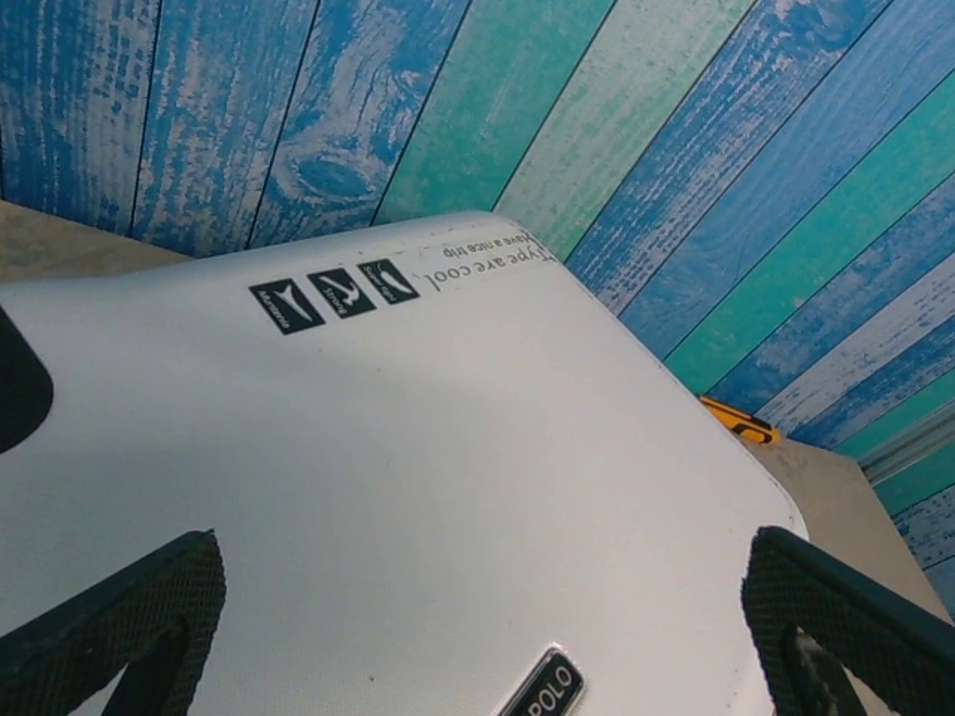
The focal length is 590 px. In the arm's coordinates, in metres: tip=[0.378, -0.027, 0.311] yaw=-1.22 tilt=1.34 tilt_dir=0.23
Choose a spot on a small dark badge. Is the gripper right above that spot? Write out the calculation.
Small dark badge: at (382, 275)
Spot straight below the gripper: below the image
Gap right in the image ≈ -0.013 m
Gap up in the image ≈ 0.183 m
Image right, in the arm's axes = (cos(yaw), sin(yaw)) = (cos(-1.22), sin(-1.22)) = (0.344, -0.939)
Image up, in the arm's axes = (-sin(yaw), cos(yaw)) = (0.939, 0.344)
Move = gap right × image right + gap up × image up = -0.013 × (0.344, -0.939) + 0.183 × (0.939, 0.344) = (0.167, 0.075) m
Goal = tip + move = (0.378, -0.027) + (0.167, 0.075) = (0.545, 0.048) m
Length of the move = √(0.167² + 0.075²) = 0.183 m
Lined up (within 0.02 m)? 0.183 ≥ 0.02, so no
